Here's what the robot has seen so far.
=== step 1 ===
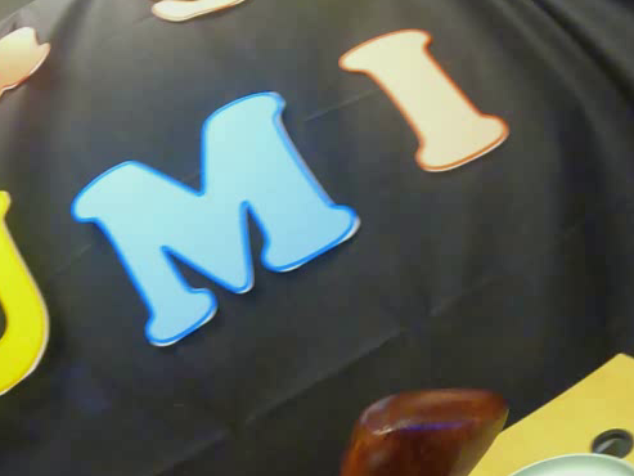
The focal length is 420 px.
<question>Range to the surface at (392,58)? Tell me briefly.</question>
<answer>The surface at (392,58) sits about 636 millimeters away.</answer>
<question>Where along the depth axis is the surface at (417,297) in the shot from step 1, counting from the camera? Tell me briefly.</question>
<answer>Around 571 millimeters.</answer>
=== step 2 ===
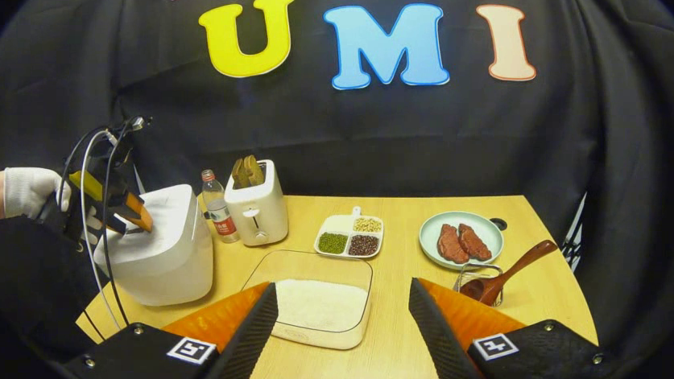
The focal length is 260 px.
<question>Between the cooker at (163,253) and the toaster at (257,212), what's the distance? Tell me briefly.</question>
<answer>They're about 233 millimeters apart.</answer>
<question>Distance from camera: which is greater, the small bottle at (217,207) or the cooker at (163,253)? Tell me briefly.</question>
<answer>I think the small bottle.</answer>
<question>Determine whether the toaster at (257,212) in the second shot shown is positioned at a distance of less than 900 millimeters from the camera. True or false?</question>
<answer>True.</answer>
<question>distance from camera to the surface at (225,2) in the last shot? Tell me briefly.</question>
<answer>About 571 millimeters.</answer>
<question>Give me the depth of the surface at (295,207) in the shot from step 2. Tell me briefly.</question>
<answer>Roughly 774 millimeters from the viewpoint.</answer>
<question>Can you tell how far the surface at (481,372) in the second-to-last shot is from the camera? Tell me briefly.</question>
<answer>Looks like 554 millimeters.</answer>
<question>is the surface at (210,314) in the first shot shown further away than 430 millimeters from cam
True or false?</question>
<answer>True.</answer>
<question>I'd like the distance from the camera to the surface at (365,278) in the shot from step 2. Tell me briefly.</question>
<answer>Looks like 491 millimeters.</answer>
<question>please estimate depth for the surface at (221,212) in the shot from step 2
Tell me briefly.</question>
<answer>It's roughly 579 millimeters from the lens.</answer>
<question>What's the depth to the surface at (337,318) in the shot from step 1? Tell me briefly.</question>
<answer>Estimated at 563 millimeters.</answer>
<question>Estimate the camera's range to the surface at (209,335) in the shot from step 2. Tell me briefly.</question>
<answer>About 79 millimeters.</answer>
